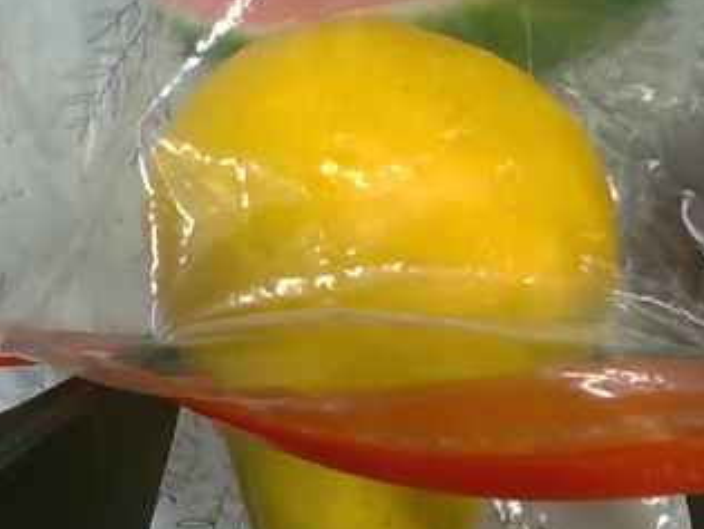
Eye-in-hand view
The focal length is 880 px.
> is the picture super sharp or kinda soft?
kinda soft and a bit blurry
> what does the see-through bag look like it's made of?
clear plastic
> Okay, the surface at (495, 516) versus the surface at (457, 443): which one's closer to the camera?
the surface at (457, 443)
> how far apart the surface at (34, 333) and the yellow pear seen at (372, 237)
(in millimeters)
95 mm
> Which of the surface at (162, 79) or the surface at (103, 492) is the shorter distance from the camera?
the surface at (103, 492)
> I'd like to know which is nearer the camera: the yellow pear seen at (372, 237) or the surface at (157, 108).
the yellow pear seen at (372, 237)
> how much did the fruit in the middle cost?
can't tell from the photo
